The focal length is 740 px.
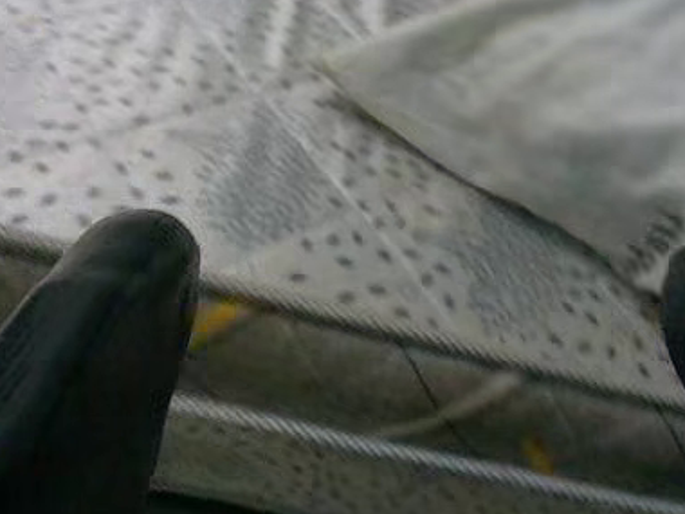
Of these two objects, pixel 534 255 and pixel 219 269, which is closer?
pixel 219 269

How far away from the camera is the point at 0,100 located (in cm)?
38.1

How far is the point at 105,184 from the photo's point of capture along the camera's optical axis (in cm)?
36.4

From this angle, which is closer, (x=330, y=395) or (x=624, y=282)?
(x=330, y=395)

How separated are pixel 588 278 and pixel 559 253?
2.1 centimetres

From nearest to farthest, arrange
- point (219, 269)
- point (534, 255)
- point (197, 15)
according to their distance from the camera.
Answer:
point (219, 269) < point (534, 255) < point (197, 15)

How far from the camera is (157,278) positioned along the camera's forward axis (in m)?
0.085

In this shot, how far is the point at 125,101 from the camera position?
400 mm

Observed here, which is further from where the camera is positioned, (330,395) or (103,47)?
(103,47)

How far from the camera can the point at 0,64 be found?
396 mm

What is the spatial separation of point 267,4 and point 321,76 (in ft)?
0.246

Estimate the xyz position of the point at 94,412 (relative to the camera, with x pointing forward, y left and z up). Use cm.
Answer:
(7.0, 2.3, -1.4)

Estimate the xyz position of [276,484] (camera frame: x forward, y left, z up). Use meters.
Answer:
(0.448, 0.038, -0.135)

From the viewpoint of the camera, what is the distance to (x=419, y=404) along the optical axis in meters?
0.363

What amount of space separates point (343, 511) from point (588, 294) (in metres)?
0.206

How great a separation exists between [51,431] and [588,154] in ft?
1.106

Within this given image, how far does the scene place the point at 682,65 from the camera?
0.338 meters

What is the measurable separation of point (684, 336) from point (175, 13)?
0.421m

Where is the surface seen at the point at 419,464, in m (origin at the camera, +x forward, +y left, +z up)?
(0.384, -0.040, -0.107)

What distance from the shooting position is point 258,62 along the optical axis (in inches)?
17.53

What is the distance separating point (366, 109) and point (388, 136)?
0.071 ft

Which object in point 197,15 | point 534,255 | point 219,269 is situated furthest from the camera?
point 197,15

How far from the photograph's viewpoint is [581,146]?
36.0cm
